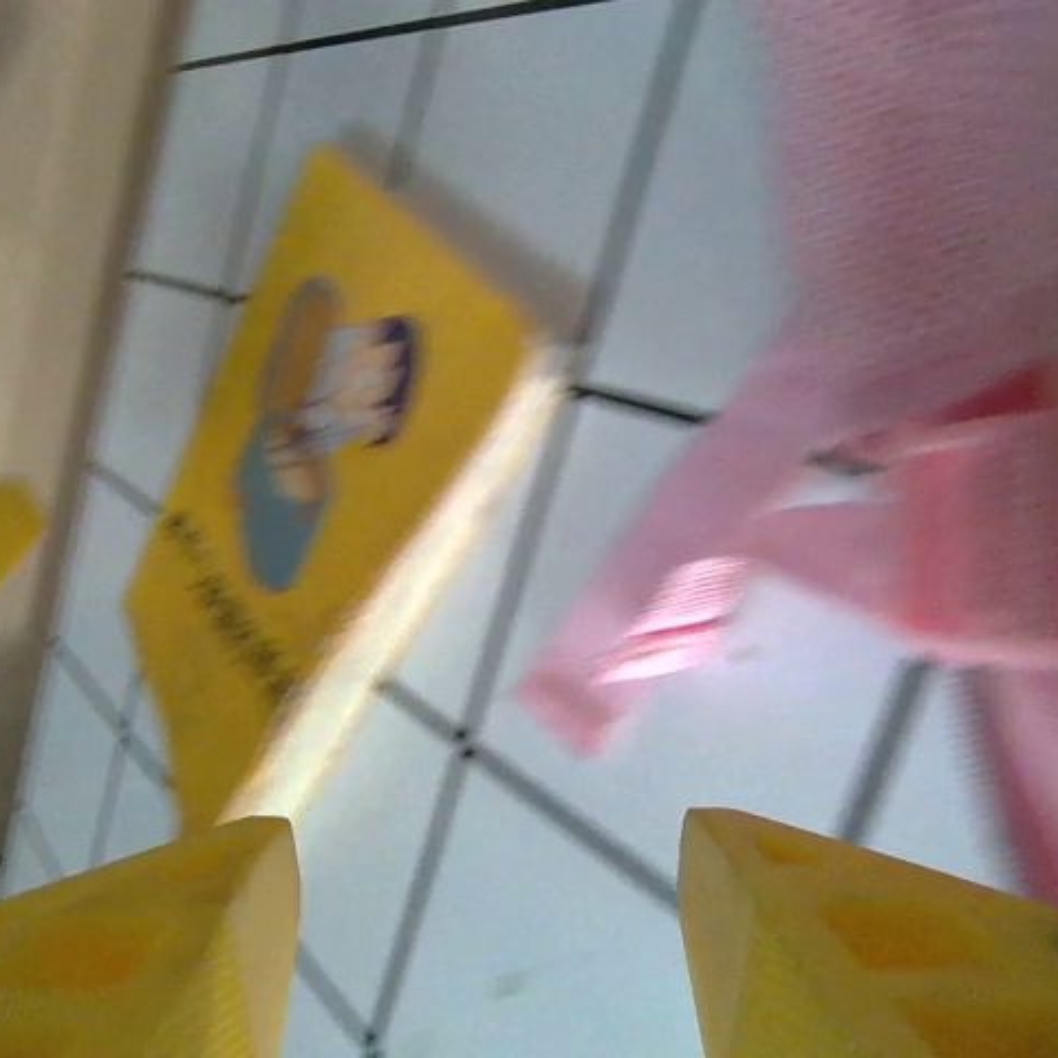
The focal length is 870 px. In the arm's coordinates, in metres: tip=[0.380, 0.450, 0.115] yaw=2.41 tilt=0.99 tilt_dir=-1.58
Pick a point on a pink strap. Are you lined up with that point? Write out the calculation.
Pink strap: at (662, 620)
Going straight down, the gripper lands at: (866, 796)
Error right in the picture ≈ -0.040 m
Error up in the picture ≈ 0.037 m
Picture right, in the arm's axes = (cos(yaw), sin(yaw)) = (cos(2.41), sin(2.41)) = (-0.744, 0.668)
Picture up, in the arm's axes = (-sin(yaw), cos(yaw)) = (-0.668, -0.744)
Move = error right * picture right + error up * picture up = -0.040 * (-0.744, 0.668) + 0.037 * (-0.668, -0.744) = (0.005, -0.054) m
New position = tip + move = (0.380, 0.450) + (0.005, -0.054) = (0.385, 0.396) m
Distance to move = sqrt(0.005^2 + (-0.054)^2) = 0.054 m
Lined up (within 0.02 m)? 0.054 >= 0.02, so no
